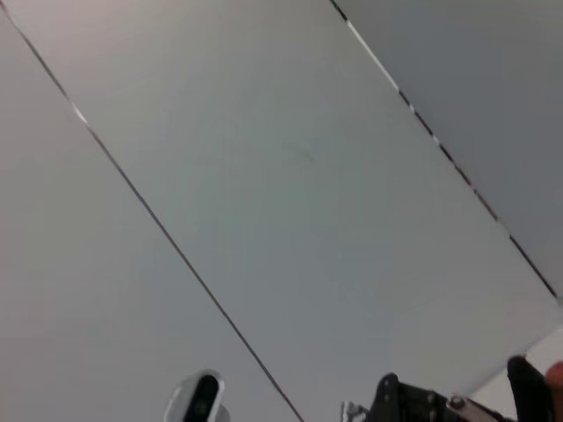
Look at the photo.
pixel x=309, y=217 depth estimate (meters): 0.804
estimated 3D distance, pixel x=309, y=217 to pixel x=291, y=314 (meters): 0.147
pixel x=291, y=314 camera range (meters): 0.790
pixel x=281, y=161 range from camera (meters): 0.808
camera depth of pixel x=413, y=365 (meters): 0.799
range to pixel x=380, y=170 (meters): 0.819
